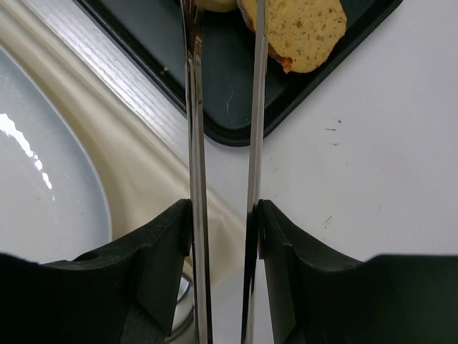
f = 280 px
How far is it, along the gripper's heading, from the fingertips to the black tray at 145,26? I need it in centimeters. No need to be exact. Reply in plain English. -> Roughly 16 cm.
Question for the scene: gripper goes 9 cm ahead in its facing direction — is the bread at 305,29 still beyond it? Return a boolean. -> true
Does the end effector need a leftward or rightward shift to align with the bread at 305,29? Reply in plain English. -> Right, as far as I can tell.
From the jaws, how far left or right is the black tray? I need it in centimeters. No need to be exact. Reply in plain English. -> Roughly 7 cm to the left for the black tray.
